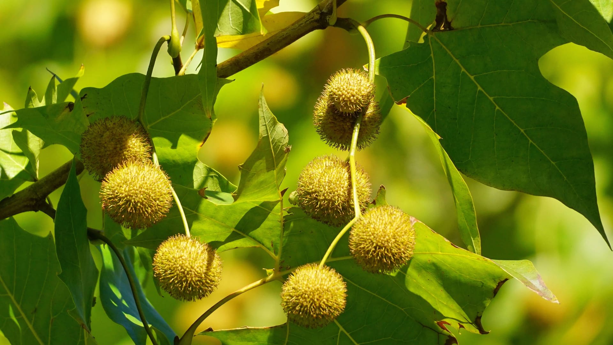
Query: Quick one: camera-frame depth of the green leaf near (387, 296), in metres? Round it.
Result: 0.35 m
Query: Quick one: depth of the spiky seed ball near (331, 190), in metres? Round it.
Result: 0.30 m
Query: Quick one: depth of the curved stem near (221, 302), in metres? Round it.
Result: 0.33 m
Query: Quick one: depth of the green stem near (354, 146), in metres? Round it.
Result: 0.30 m
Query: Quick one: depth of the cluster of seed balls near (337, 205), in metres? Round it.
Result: 0.30 m
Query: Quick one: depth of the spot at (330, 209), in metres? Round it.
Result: 0.30 m
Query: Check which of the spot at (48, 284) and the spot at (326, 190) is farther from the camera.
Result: the spot at (48, 284)
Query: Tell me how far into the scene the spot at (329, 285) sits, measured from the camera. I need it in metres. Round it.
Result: 0.29 m
